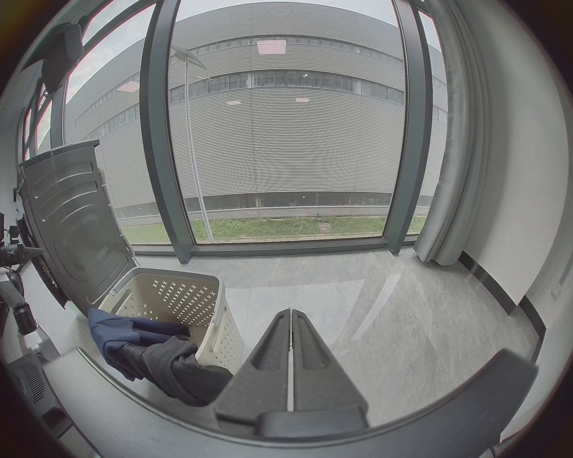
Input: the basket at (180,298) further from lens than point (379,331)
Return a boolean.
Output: false
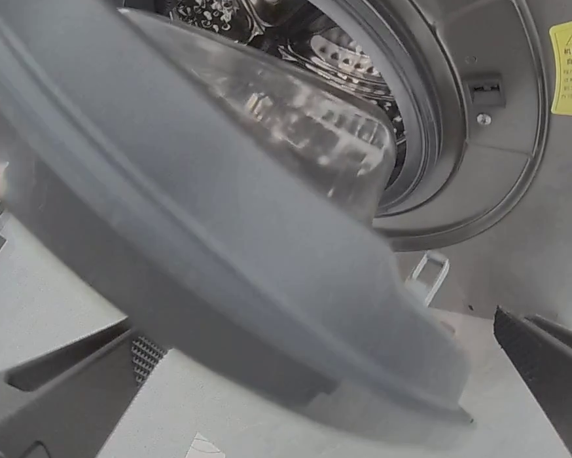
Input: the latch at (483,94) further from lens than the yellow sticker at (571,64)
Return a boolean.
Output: true
